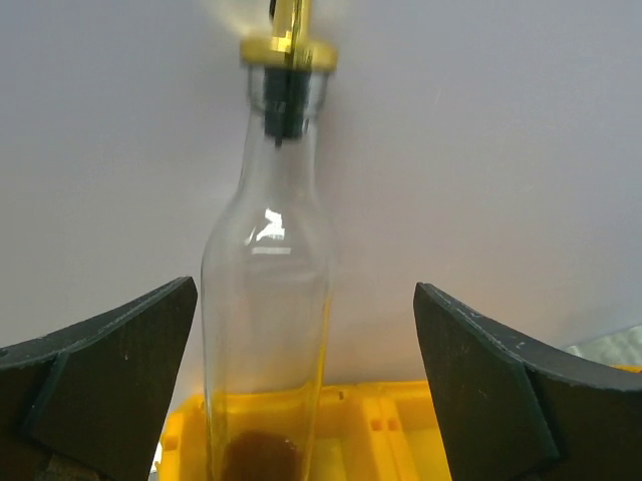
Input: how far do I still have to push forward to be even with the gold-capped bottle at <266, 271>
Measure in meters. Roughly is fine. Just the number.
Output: 0.04
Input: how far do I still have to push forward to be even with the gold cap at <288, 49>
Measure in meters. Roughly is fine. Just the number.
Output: 0.04
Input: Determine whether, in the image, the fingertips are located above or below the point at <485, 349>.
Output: above
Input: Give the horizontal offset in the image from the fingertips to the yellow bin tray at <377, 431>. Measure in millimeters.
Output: right: 39
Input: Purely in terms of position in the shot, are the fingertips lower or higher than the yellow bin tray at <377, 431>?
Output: higher
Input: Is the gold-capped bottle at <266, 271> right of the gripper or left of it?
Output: left
